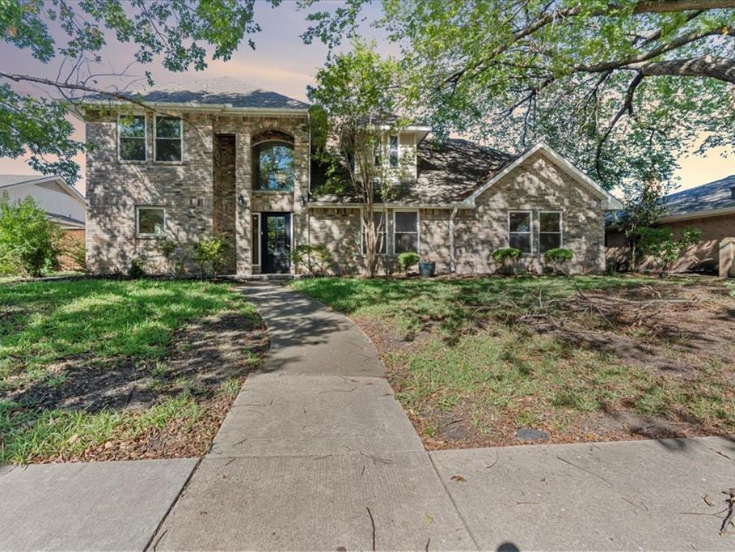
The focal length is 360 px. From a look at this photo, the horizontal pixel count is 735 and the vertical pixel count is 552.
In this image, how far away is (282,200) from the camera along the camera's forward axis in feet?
43.7

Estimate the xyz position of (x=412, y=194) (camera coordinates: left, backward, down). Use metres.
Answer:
(-1.65, -13.61, -3.04)

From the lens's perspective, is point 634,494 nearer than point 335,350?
Yes

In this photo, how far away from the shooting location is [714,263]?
45.8 feet

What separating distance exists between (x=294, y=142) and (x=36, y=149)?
743cm

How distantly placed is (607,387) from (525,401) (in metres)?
0.94

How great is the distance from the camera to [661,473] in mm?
2354

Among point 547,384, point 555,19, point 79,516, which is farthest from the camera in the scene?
point 555,19

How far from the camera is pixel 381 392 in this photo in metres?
3.53

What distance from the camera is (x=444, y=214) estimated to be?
13.6 metres

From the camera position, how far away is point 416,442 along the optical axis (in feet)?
8.71

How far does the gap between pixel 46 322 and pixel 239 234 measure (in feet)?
26.9

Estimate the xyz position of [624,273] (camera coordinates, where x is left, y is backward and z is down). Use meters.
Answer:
(-9.65, -14.13, -0.11)

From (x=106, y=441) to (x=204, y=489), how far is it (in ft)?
3.35

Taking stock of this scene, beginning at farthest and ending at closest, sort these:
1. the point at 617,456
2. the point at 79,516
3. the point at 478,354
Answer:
the point at 478,354
the point at 617,456
the point at 79,516

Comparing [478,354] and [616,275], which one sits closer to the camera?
[478,354]

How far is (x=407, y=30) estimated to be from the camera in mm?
9334

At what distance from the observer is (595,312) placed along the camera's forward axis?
595 centimetres

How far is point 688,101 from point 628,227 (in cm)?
451

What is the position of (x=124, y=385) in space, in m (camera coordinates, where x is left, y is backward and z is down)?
(2.33, -3.35, 1.05)

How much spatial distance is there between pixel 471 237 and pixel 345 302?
792cm

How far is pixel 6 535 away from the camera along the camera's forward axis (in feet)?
5.47

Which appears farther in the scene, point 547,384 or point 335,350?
point 335,350
